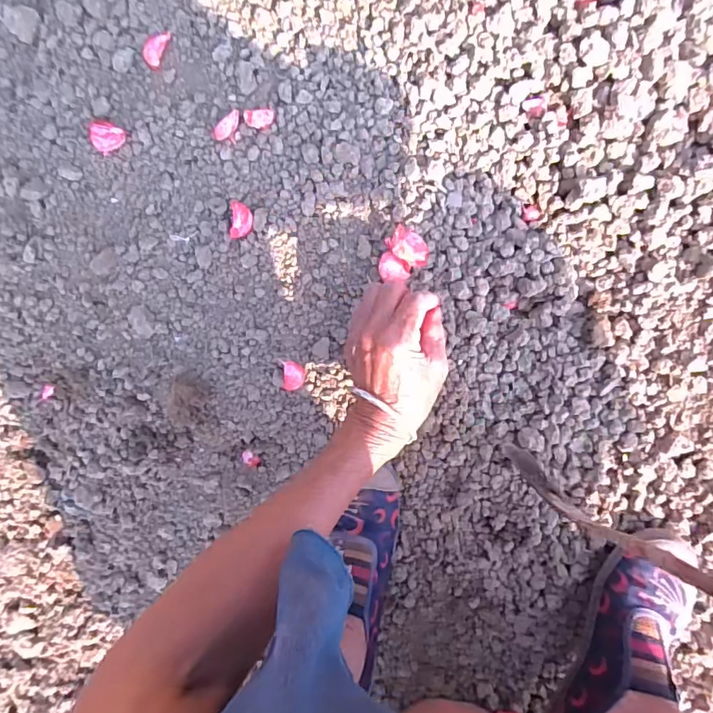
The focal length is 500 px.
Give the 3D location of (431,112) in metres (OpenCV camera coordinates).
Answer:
(0.065, -0.211, 0.429)

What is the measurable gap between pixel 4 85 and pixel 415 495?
0.547 meters

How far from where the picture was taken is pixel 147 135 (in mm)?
462

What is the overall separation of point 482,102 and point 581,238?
0.482 feet

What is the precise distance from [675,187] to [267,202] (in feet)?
1.162

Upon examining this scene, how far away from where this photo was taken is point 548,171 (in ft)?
1.406

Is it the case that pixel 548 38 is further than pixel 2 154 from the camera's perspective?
No

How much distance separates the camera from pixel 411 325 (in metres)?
0.366

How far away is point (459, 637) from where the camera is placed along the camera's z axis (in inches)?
19.48

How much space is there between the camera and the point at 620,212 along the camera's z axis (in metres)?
0.429

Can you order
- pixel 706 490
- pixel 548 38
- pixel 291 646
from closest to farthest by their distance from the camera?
pixel 291 646 → pixel 548 38 → pixel 706 490

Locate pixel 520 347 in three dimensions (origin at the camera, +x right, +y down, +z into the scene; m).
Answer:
(0.151, -0.008, 0.456)

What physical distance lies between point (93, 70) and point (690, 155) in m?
0.539

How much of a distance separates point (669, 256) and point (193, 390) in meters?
0.442

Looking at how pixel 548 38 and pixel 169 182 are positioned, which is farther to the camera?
pixel 169 182

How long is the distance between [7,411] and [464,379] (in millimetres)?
462

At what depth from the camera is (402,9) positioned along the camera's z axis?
418mm

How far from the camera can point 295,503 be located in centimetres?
33.4

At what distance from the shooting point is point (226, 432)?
481mm

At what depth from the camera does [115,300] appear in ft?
1.578

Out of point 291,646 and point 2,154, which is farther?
point 2,154

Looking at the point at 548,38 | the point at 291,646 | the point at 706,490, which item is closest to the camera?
the point at 291,646

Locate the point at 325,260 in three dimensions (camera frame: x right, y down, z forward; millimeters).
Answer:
(-29, -89, 456)
